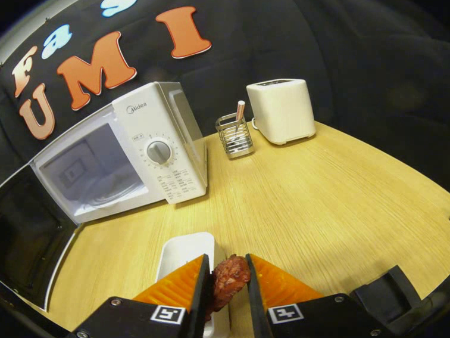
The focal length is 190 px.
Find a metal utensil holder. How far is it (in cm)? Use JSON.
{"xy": [233, 129], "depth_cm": 43.2}
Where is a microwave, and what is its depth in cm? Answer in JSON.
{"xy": [124, 162], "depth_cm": 34.4}
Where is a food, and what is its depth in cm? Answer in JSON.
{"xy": [233, 271], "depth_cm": 11.1}
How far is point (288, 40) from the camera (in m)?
0.539
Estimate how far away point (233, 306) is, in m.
0.150
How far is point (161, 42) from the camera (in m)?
0.506
